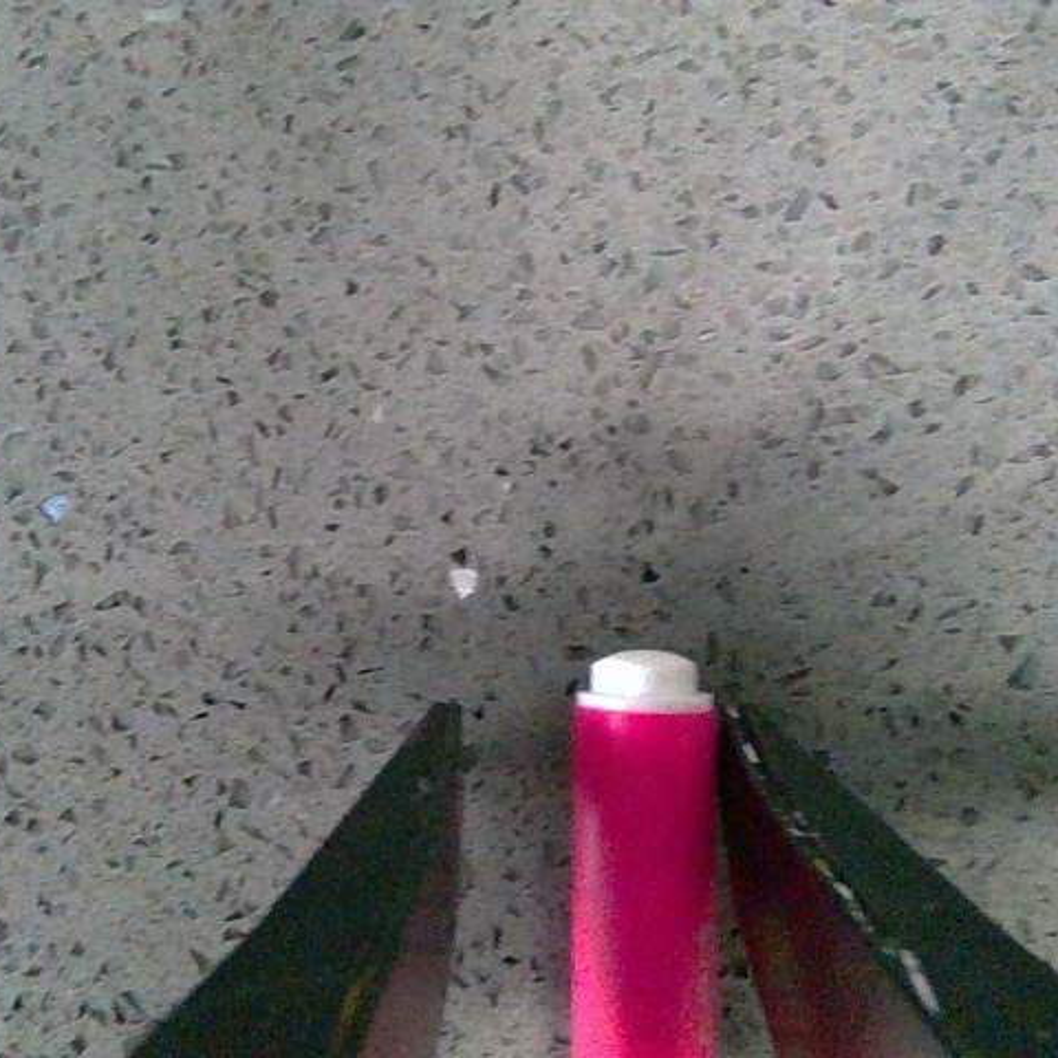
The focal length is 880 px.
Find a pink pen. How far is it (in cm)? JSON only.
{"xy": [646, 728], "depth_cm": 8.5}
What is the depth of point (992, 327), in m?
0.101
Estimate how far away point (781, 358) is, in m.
0.103
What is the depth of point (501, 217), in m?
0.108
